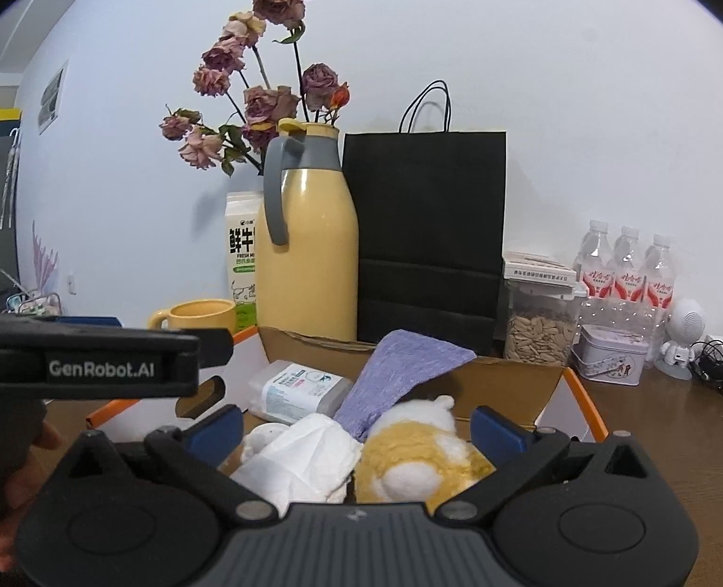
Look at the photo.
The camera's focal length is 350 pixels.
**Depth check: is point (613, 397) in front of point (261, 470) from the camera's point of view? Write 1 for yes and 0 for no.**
0

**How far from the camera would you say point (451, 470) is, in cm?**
Approximately 13.5 centimetres.

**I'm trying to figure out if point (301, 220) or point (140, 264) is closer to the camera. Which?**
Point (301, 220).

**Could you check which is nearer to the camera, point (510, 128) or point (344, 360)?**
Point (344, 360).

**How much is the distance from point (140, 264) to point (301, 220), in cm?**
Approximately 79.4 centimetres.

